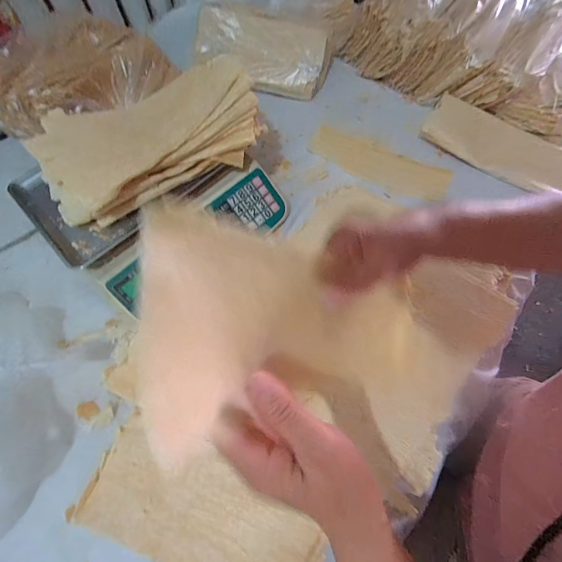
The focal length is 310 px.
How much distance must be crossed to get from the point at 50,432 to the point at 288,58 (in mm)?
805

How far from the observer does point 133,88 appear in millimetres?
651

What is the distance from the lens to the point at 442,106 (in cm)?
60.1

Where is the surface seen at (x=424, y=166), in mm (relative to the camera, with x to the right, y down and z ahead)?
(283, -226, 602)

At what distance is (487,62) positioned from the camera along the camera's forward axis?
562 mm

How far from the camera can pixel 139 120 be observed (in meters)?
0.45

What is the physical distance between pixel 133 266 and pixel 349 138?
19.48 inches

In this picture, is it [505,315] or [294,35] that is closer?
[505,315]

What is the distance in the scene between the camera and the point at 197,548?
1.155ft

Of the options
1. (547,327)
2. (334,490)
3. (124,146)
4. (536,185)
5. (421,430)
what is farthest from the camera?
(547,327)

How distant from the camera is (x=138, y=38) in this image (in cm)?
66.3

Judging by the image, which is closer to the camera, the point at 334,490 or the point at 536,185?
the point at 334,490

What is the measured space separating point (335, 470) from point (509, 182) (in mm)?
617

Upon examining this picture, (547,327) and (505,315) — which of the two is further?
(547,327)

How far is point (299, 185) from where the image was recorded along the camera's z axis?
591 millimetres

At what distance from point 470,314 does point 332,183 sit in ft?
1.06

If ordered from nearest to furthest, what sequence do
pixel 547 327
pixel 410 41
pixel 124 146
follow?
pixel 124 146 → pixel 410 41 → pixel 547 327

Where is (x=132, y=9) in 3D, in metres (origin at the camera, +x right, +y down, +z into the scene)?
(-0.405, -0.741, 0.837)

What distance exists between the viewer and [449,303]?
44.5 cm

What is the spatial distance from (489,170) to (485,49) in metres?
0.23

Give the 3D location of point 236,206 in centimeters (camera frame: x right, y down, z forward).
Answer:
(-7.2, -12.0, 49.7)

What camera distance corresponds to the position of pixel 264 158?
63.0 centimetres

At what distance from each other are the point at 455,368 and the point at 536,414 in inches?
4.55
